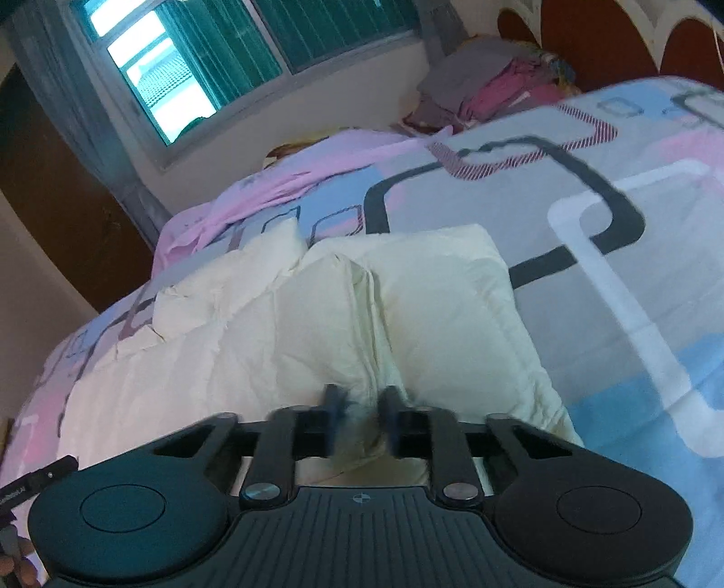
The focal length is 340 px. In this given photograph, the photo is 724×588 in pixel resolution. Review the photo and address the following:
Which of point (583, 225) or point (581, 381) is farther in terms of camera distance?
point (583, 225)

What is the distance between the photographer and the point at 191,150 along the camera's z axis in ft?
4.970

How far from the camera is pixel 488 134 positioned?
1.378 ft

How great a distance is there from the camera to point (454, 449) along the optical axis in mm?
75

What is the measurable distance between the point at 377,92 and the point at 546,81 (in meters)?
0.882

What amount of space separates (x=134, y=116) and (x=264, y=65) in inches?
30.86

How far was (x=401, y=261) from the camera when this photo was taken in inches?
7.77

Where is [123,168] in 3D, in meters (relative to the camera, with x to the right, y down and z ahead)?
(-1.309, -0.815, 1.404)

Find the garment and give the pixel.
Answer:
(271, 353)

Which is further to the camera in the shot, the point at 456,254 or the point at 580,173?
the point at 580,173

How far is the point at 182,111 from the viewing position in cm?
141.7

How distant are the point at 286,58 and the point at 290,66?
0.176 ft

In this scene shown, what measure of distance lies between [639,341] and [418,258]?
156 mm

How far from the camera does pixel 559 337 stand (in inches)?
7.61

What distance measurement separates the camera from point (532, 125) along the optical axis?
395 mm

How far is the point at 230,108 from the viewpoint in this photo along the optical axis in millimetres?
1426

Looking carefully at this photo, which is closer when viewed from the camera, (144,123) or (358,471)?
(358,471)

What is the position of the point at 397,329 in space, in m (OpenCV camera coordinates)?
(0.018, 0.007, 0.170)
